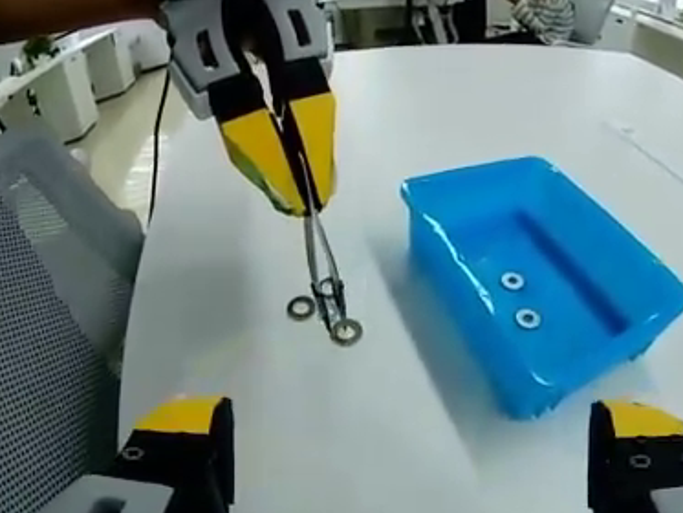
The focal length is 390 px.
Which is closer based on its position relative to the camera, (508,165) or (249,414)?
(249,414)

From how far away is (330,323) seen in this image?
24.0cm

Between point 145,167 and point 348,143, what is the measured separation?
82.34 inches

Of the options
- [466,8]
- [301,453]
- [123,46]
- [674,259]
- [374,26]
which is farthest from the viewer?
[123,46]

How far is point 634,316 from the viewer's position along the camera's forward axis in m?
0.193

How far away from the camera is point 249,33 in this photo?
7.14 inches

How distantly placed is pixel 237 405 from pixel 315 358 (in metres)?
0.055

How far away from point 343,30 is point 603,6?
7.411 ft

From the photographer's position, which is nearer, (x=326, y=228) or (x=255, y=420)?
(x=255, y=420)

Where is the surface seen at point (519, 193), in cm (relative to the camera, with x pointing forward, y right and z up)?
(28.1, 14.0, 5.0)

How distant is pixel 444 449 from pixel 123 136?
10.109 ft

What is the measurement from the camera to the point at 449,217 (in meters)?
0.277

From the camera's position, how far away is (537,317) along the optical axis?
0.217 metres

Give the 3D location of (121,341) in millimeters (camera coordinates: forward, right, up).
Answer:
(275, -182, -70)

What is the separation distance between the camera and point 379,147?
401 millimetres

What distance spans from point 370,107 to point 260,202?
0.236 m

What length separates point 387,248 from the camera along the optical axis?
285 mm

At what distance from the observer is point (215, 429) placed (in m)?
0.095

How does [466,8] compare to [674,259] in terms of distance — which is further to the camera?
[466,8]

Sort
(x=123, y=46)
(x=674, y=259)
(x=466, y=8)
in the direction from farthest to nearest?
(x=123, y=46), (x=466, y=8), (x=674, y=259)

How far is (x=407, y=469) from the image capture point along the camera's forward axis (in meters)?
0.167

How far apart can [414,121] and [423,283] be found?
0.265 m

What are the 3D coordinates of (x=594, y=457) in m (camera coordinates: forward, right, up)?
(0.075, 0.062, -0.054)
